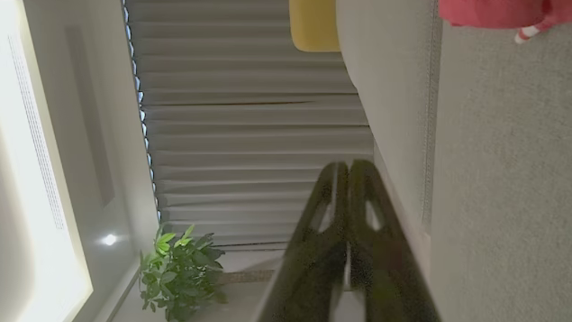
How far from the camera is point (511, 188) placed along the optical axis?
23.7 centimetres

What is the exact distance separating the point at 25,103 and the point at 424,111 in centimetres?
327.9

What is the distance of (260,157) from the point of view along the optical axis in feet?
13.924

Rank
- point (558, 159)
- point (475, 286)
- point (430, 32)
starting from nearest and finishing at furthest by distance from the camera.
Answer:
1. point (558, 159)
2. point (475, 286)
3. point (430, 32)

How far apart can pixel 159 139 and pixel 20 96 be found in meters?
1.244

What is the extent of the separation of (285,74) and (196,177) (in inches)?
51.48

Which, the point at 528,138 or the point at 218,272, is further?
the point at 218,272

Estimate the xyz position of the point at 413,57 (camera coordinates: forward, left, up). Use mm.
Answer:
(642, -192, 156)

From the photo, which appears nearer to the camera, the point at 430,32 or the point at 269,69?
the point at 430,32

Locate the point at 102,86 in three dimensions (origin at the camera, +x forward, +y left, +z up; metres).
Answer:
(4.069, 1.590, 0.660)

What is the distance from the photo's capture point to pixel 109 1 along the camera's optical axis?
381.0 centimetres

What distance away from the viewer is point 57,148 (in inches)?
137.34

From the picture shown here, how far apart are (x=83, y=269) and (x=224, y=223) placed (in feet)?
4.260

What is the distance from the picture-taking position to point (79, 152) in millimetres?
3784

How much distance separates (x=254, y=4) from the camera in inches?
147.97

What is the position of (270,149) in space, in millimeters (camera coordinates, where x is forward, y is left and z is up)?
(4210, 136, 113)

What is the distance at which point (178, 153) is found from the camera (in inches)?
169.01

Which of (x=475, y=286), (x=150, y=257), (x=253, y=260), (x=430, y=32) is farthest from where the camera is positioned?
(x=253, y=260)

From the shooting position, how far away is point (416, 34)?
0.622 meters

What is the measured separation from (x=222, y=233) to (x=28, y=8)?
8.220 ft

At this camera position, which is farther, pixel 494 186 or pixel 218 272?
pixel 218 272

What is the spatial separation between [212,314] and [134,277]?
0.992 metres

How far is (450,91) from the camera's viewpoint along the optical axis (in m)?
0.355
